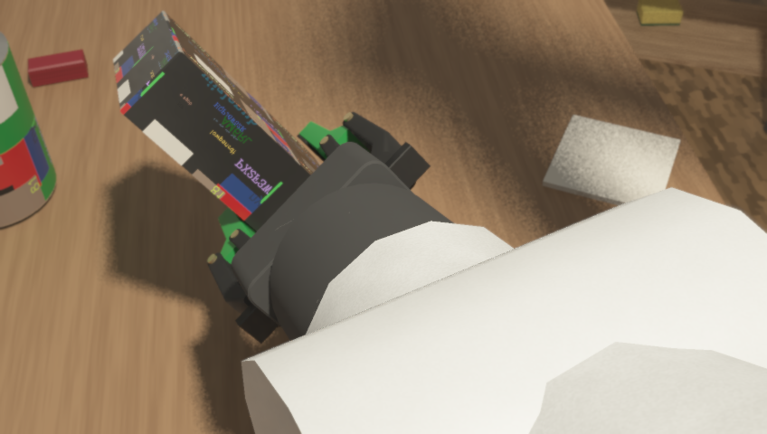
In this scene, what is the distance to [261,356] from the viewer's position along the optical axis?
20.3 cm

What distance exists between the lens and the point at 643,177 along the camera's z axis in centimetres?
58.7

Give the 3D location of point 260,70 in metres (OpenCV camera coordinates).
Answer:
(-0.092, -0.109, 0.686)

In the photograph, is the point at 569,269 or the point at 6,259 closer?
the point at 569,269

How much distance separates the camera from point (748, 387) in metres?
0.16

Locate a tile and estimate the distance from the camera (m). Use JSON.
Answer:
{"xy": [610, 162], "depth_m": 0.599}

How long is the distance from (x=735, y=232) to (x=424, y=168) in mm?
175

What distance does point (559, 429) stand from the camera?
0.561 feet

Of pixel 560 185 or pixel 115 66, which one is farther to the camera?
pixel 560 185

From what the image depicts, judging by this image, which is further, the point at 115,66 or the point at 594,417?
the point at 115,66

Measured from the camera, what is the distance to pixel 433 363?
7.35 inches

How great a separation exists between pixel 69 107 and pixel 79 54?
4.5 centimetres

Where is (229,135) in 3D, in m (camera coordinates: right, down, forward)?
(-0.068, -0.036, 0.404)

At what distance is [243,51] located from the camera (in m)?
0.70

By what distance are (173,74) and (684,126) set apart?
160.1cm

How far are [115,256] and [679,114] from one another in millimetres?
1522

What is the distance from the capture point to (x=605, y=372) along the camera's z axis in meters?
0.18

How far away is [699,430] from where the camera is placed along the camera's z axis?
151mm
